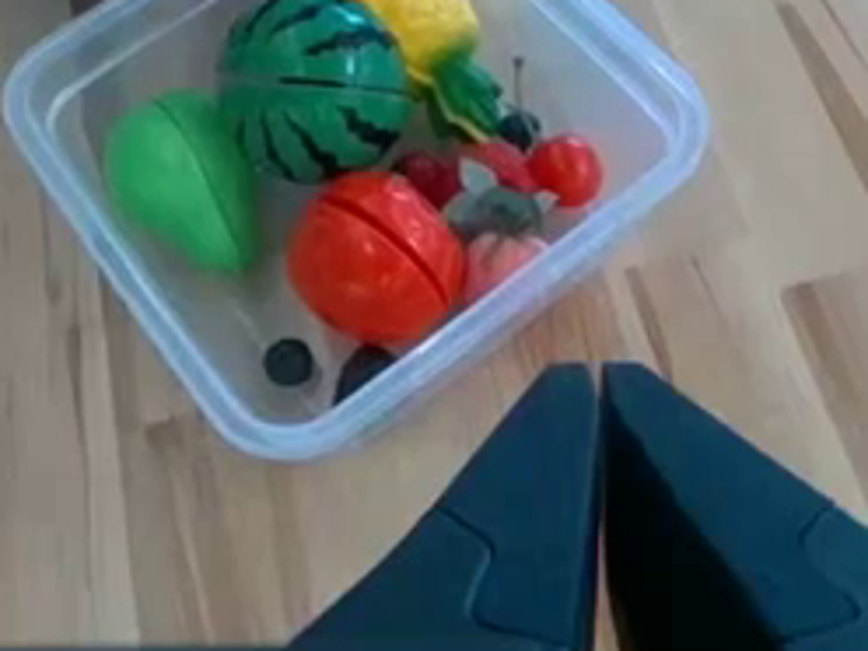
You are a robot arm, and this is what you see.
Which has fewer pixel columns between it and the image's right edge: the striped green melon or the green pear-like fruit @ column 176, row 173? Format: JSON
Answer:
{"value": "the striped green melon"}
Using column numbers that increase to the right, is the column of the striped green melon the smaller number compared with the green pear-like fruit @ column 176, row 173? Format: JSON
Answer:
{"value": "no"}
